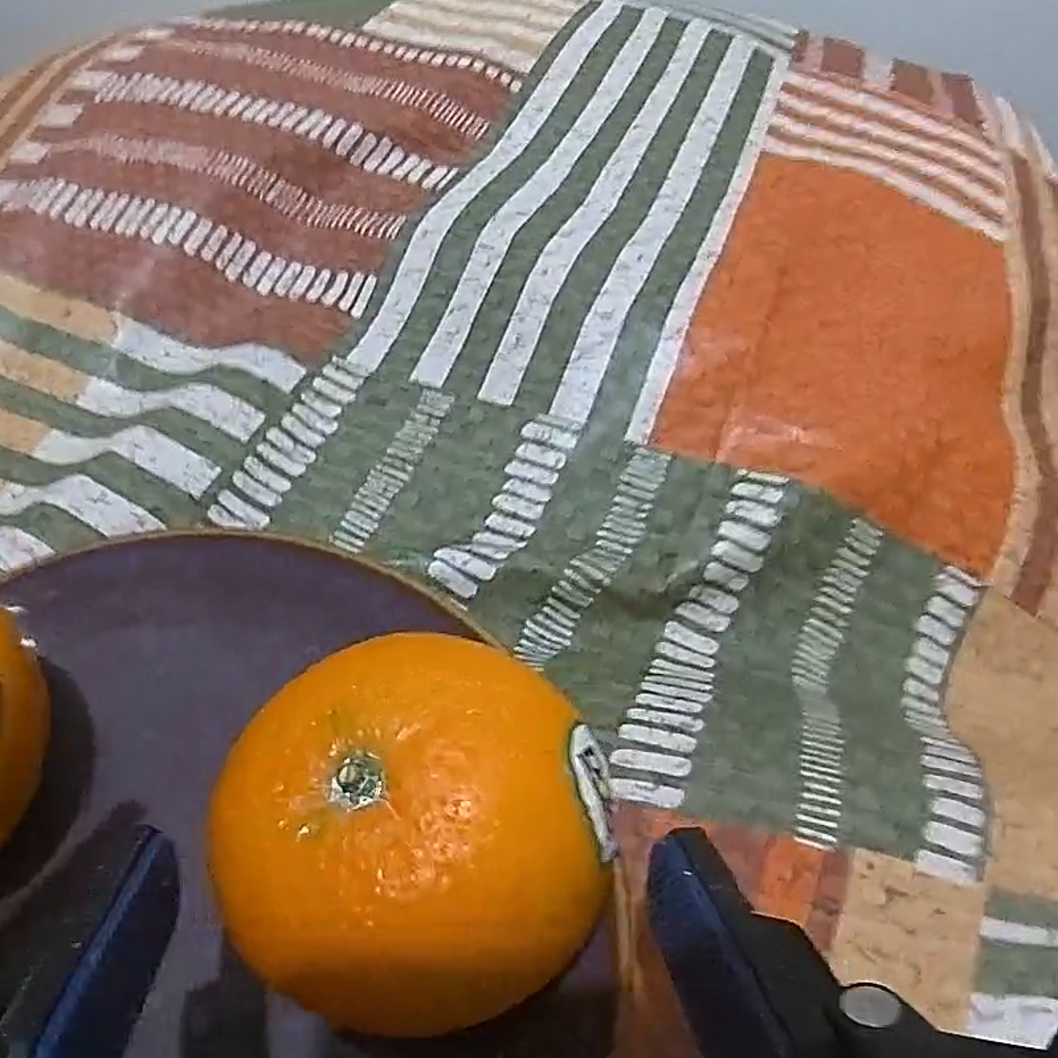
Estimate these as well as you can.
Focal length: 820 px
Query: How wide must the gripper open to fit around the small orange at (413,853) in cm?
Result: The real-world width of the small orange at (413,853) is close to 5.9cm.
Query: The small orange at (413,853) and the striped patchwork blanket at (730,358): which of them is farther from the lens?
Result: Seen from the camera, of the small orange at (413,853) and the striped patchwork blanket the further one is the striped patchwork blanket.
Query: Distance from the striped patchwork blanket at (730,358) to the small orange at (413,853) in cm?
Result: The small orange at (413,853) and the striped patchwork blanket at (730,358) are 19.0cm apart.
